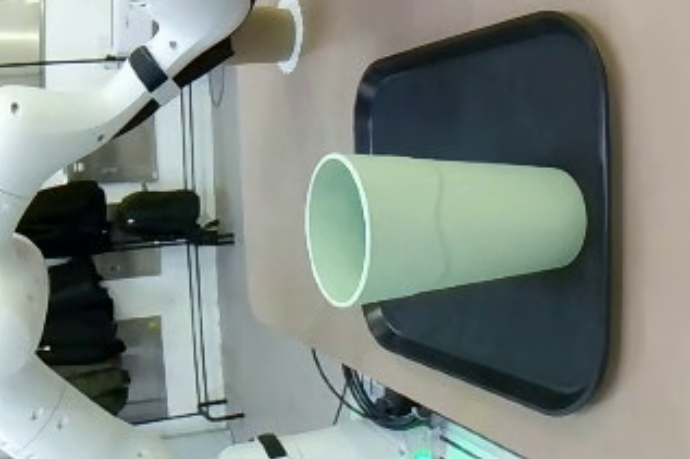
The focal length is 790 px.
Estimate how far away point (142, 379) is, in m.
4.07
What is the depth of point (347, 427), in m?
1.03
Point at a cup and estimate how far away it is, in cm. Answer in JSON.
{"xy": [399, 225], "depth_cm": 40.9}
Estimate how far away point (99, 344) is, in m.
3.76
